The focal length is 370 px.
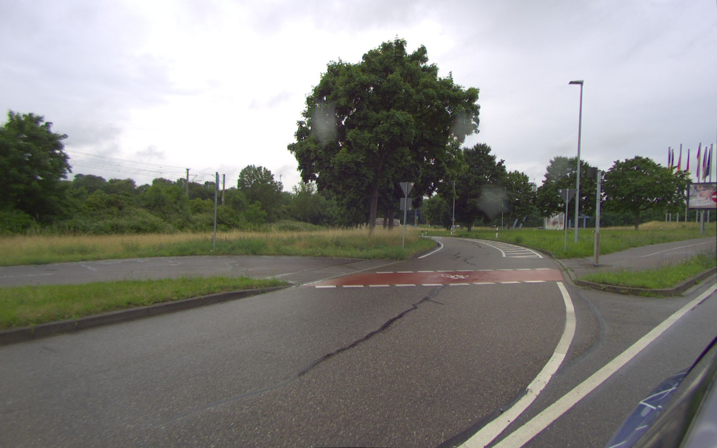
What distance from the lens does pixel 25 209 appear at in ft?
119

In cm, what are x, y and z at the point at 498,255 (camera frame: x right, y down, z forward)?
(681, 163, 1748)

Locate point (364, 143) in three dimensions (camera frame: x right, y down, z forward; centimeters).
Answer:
(51, -351, 1767)

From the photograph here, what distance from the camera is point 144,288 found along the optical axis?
7305mm

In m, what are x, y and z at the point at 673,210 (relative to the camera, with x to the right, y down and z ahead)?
(55.09, -1.61, 63.95)

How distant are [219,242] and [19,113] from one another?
32.9 meters

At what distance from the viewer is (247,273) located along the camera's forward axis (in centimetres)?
1055

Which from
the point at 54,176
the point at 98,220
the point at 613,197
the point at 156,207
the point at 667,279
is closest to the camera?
the point at 667,279

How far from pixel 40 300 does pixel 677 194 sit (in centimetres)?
7730

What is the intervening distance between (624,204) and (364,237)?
63.7 m

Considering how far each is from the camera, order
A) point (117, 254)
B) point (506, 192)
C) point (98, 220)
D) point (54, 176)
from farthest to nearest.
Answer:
point (506, 192) → point (98, 220) → point (54, 176) → point (117, 254)

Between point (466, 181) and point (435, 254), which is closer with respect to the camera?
point (435, 254)

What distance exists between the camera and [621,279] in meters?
8.36

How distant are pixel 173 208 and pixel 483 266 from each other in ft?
176

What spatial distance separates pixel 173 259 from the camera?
12082 mm

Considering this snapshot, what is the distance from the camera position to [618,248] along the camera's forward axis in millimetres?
18640

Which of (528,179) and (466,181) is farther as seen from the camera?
(528,179)

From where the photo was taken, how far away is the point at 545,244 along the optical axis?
71.3 ft

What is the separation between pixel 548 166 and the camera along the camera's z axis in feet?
229

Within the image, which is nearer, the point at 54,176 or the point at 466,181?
the point at 54,176

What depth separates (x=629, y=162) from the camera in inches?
2563

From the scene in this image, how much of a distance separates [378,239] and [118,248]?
1190 cm

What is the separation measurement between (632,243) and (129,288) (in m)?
23.5
